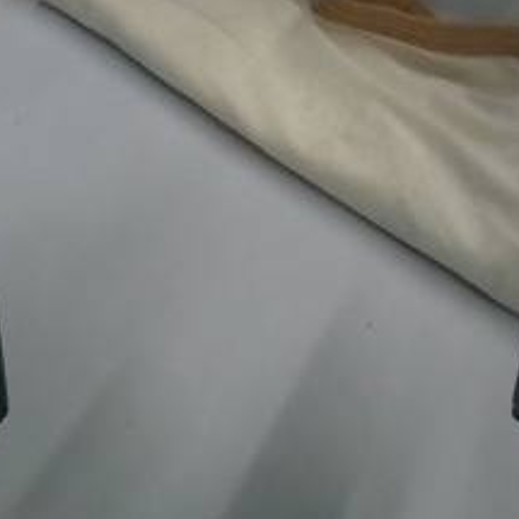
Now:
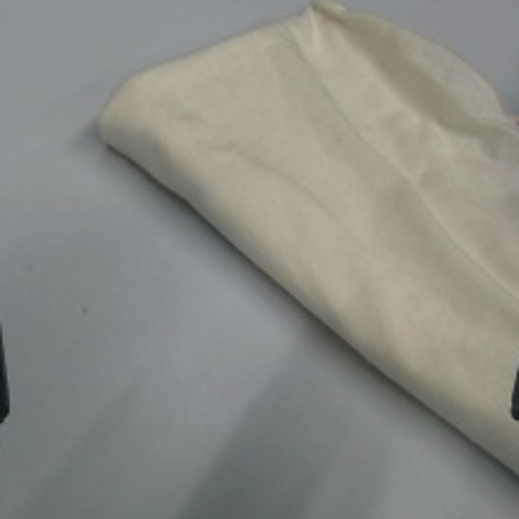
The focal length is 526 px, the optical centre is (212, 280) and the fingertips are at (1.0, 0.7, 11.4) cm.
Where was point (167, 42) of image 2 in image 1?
out of view
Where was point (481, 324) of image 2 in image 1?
[365, 113]
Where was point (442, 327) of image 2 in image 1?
[332, 120]
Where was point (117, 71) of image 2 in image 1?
out of view
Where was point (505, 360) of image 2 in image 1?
[385, 139]
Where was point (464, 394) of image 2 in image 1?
[345, 166]
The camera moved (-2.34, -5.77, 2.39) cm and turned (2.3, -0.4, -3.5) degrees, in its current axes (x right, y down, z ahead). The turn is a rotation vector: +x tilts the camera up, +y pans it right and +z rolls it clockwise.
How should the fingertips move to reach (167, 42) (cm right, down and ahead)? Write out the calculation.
Same point in image 1: out of view, so can't triangulate
Depth ≈ 22.6 cm
Right of the camera = (x - centre x) * depth / focal length = (167 - 212) * 22.6 / 526 = -1.9 cm
Down from the camera = (y - centre y) * depth / focal length = (42 - 280) * 22.6 / 526 = -10.2 cm
Offset = (right, down, depth) - fingertips = (-1.9, -10.2, 22.6) - (1.0, 0.7, 11.4) = (-2.9, -10.9, 11.2) cm
Between the fingers? no
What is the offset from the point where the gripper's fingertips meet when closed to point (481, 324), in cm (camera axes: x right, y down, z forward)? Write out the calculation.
Same point in image 1: (365, 113)
Lens distortion: small
Without the rotation = (365, 113) rotated by (-2.3, 0.4, 3.5) degrees = (376, 145)
Parallax in y = 145 - 324 = -179 px
Pixels from centre = 145 - 280 = -135 px
Depth = (focal length * move down - pixels from centre * move ahead) / parallax = (526 * (-5.77) - (-135) * 2.39) / (-179) = (-3035.02 - (-322.65)) / (-179) = -2712.37 / (-179) = 15.2 cm
Right of the camera = (x - centre x) * depth / focal length = (481 - 212) * 15.2 / 526 = 7.8 cm
Down from the camera = (y - centre y) * depth / focal length = (324 - 280) * 15.2 / 526 = 1.3 cm
Offset = (right, down, depth) - fingertips = (7.8, 1.3, 15.2) - (1.0, 0.7, 11.4) = (6.8, 0.6, 3.8) cm
Between the fingers? no
